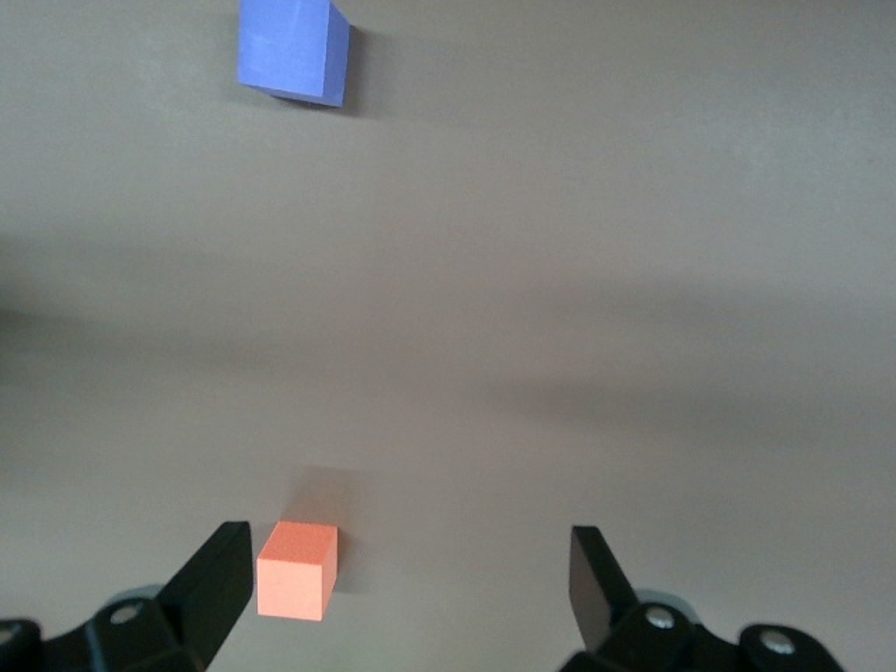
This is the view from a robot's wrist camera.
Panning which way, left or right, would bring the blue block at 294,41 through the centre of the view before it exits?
Left.

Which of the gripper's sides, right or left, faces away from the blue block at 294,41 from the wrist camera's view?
Right.

